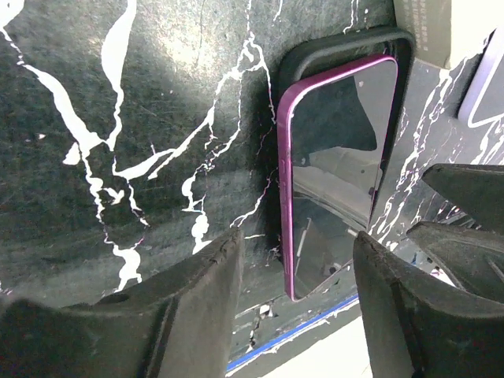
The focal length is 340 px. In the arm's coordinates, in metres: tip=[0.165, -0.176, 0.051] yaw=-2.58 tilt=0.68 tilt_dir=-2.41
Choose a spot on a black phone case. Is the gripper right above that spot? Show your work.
Black phone case: pixel (316, 55)
Spot straight below the gripper: (252, 188)
Gap right in the picture ≈ 0.030 m
Gap up in the picture ≈ 0.063 m
Picture right, in the arm's axes = (cos(yaw), sin(yaw)) = (cos(-2.58), sin(-2.58)) = (-0.846, -0.533)
Picture up, in the arm's axes = (-sin(yaw), cos(yaw)) = (0.533, -0.846)
Move = gap right · picture right + gap up · picture up = 0.030 · (-0.846, -0.533) + 0.063 · (0.533, -0.846) = (0.008, -0.069) m
New position = tip + move = (0.165, -0.176) + (0.008, -0.069) = (0.173, -0.245) m
Length of the move = √(0.008² + (-0.069)²) = 0.069 m
Lined up (within 0.02 m)? 0.069 ≥ 0.02, so no
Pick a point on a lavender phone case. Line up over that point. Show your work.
Lavender phone case: pixel (307, 84)
Spot straight below the gripper: (252, 188)
Gap right in the picture ≈ 0.021 m
Gap up in the picture ≈ 0.055 m
Picture right, in the arm's axes = (cos(yaw), sin(yaw)) = (cos(-2.58), sin(-2.58)) = (-0.846, -0.533)
Picture up, in the arm's axes = (-sin(yaw), cos(yaw)) = (0.533, -0.846)
Move = gap right · picture right + gap up · picture up = 0.021 · (-0.846, -0.533) + 0.055 · (0.533, -0.846) = (0.012, -0.058) m
New position = tip + move = (0.165, -0.176) + (0.012, -0.058) = (0.177, -0.234) m
Length of the move = √(0.012² + (-0.058)²) = 0.059 m
Lined up before moving (within 0.02 m)? 0.059 ≥ 0.02, so no
